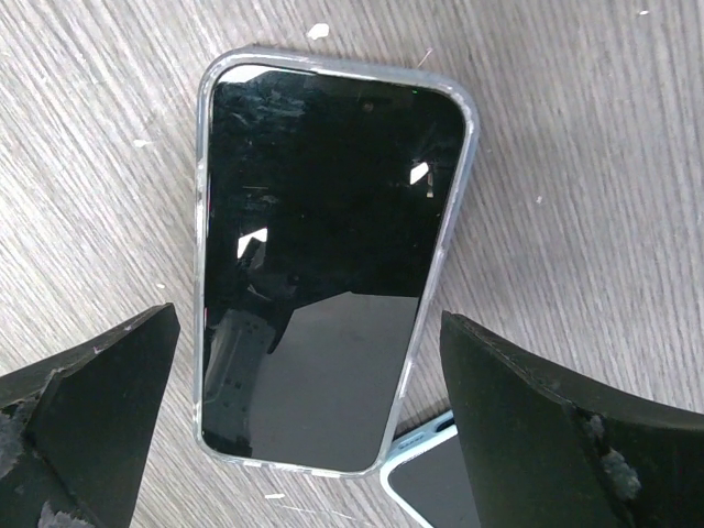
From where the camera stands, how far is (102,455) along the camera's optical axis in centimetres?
9.6

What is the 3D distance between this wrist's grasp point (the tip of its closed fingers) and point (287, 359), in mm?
25

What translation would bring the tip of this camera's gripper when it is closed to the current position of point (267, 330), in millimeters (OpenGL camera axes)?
(-14, -5, -13)

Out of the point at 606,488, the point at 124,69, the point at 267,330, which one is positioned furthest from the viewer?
the point at 267,330

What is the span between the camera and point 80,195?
5.79 inches

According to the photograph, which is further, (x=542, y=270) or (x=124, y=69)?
(x=542, y=270)

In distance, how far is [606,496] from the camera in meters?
0.07

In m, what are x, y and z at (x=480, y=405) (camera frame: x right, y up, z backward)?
(0.030, -0.033, -0.115)

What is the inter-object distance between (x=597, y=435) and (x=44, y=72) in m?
0.16

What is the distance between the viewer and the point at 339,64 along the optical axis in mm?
127

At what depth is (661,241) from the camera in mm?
158

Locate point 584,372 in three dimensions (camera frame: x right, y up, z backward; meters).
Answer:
(0.085, -0.040, -0.181)

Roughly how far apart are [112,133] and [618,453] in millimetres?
146

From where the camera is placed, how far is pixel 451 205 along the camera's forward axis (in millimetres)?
141

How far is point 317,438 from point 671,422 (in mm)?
138

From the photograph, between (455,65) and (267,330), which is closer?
(455,65)

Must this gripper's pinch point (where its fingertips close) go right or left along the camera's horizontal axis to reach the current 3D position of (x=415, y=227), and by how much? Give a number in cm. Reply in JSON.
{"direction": "right", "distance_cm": 3.3}

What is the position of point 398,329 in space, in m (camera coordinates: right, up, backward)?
(0.015, -0.022, -0.161)

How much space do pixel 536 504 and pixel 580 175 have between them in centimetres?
9.9

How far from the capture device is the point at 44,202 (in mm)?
148

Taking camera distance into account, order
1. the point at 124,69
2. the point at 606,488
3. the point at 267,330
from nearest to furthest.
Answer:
the point at 606,488, the point at 124,69, the point at 267,330

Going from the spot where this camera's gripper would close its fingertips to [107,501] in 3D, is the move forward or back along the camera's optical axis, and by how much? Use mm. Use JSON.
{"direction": "back", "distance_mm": 50}

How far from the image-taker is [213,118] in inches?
5.01

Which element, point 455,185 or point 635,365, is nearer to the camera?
point 455,185

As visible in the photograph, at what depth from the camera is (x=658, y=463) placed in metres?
0.06

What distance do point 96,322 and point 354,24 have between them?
135mm

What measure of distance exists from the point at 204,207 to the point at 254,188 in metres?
0.02
